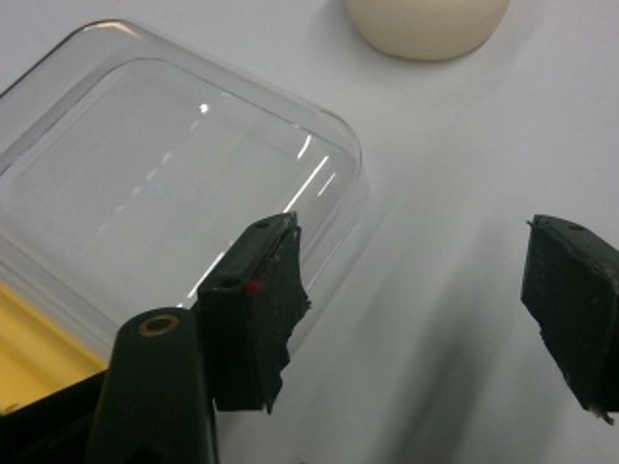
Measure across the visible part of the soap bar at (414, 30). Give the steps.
Real span: about 5.1 cm
Edges: (358, 30), (492, 30)
Span in the image = 492 - 358 = 134 px
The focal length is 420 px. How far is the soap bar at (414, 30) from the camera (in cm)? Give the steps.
Distance = focal length * real span / span in the image = 420 * 5.1 / 134 = 16.0 cm
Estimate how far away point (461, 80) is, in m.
0.162
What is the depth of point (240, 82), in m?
0.171
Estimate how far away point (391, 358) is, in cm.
12.6
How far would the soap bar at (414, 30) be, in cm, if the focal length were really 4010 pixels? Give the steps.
Distance = focal length * real span / span in the image = 4010 * 5.1 / 134 = 152.6 cm
